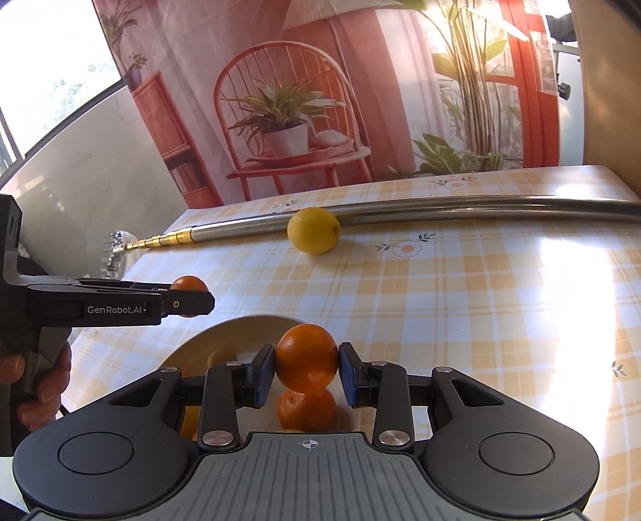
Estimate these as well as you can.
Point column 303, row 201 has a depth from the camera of 49 cm.
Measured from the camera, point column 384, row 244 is 33 cm away.
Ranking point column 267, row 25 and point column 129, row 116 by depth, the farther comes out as point column 129, row 116.
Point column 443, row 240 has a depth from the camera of 30 cm.
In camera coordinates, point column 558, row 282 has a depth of 20 cm.
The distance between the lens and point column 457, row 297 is 24 cm.
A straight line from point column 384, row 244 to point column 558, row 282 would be 20 cm long.
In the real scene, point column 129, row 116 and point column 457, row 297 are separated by 137 cm, point to point.
